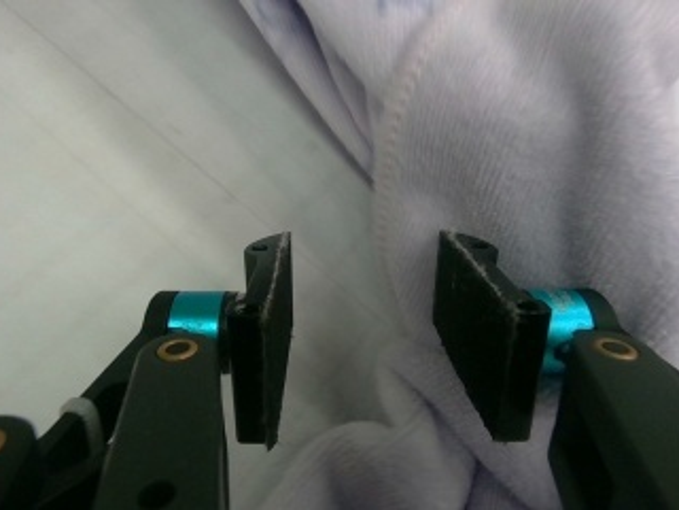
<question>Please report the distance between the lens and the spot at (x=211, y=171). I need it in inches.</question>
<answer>Approx. 5.6 in</answer>
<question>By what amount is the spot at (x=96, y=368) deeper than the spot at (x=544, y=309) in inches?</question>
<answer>Approx. 1.7 in</answer>
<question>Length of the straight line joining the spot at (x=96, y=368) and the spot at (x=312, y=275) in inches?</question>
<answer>Approx. 2.5 in</answer>
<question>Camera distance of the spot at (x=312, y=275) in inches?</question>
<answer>Approx. 5.3 in</answer>
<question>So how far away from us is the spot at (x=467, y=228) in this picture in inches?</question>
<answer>Approx. 4.1 in</answer>
